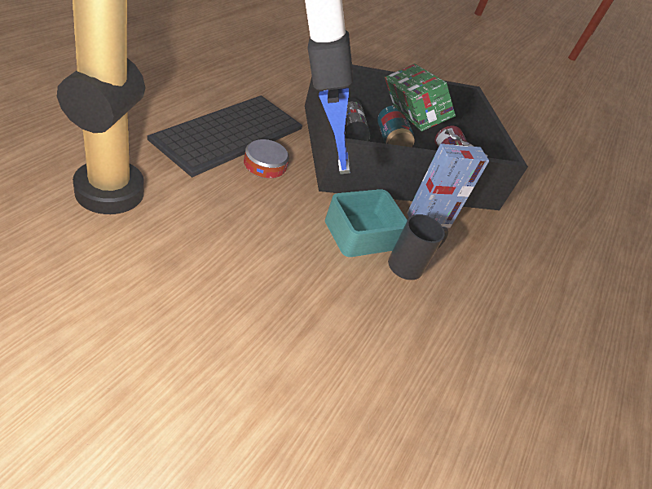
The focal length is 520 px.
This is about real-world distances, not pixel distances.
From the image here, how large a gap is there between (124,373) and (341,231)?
413mm

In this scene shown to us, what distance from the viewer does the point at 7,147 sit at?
882 millimetres

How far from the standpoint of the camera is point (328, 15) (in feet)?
1.884

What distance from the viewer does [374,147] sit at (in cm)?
94.0

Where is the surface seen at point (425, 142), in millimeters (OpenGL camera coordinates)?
(235, 241, -1218)

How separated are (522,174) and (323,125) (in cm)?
40.8

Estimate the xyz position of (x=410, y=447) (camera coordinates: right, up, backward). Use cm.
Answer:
(11.2, -27.0, -68.5)

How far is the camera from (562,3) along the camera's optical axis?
2324 millimetres

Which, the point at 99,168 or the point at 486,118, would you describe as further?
the point at 486,118

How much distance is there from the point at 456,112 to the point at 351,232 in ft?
1.849

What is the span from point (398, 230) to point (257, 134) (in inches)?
14.50

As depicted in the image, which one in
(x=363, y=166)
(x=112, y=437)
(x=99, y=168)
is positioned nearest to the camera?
(x=112, y=437)

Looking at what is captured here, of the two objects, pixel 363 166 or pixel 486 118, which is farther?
pixel 486 118

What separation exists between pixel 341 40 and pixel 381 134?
608 millimetres

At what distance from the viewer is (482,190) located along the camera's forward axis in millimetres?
1054

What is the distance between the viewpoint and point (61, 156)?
897mm

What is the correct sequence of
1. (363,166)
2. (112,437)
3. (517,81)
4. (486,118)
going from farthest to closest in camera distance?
(517,81) → (486,118) → (363,166) → (112,437)

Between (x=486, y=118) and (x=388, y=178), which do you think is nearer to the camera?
(x=388, y=178)

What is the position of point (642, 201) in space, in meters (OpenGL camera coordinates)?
(0.785, 0.106, -1.280)

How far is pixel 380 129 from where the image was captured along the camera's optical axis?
120.6 centimetres

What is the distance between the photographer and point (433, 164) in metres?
0.928

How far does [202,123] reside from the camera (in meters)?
1.033

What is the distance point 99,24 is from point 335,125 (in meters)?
0.313
